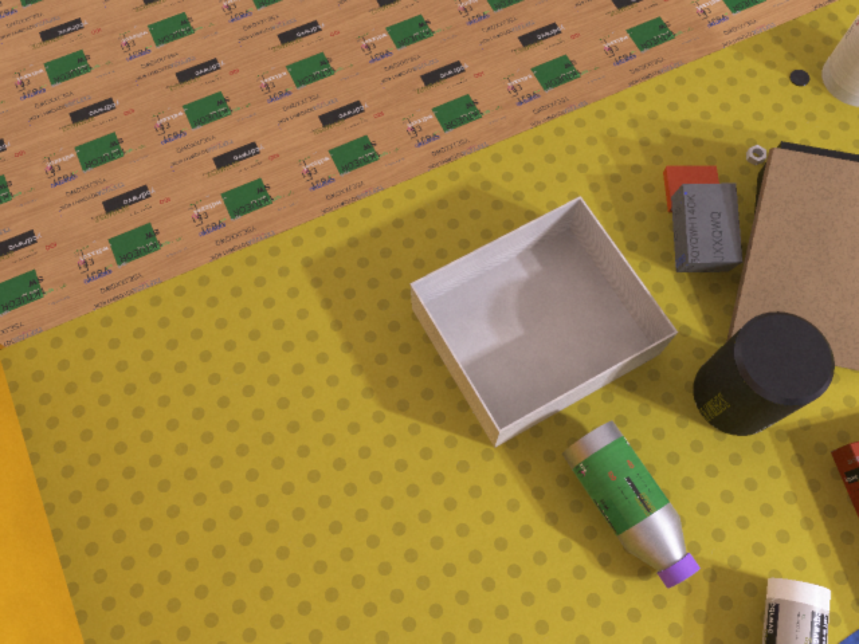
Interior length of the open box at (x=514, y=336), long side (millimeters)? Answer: 168
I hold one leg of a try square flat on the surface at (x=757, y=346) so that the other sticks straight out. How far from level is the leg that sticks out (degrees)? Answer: 90
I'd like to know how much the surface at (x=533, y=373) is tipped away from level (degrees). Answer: 0
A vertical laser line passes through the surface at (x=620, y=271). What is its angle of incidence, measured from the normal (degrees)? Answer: 90
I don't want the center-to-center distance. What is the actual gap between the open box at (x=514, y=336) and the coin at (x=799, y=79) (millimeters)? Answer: 287
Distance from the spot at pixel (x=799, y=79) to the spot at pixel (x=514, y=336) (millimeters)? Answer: 408
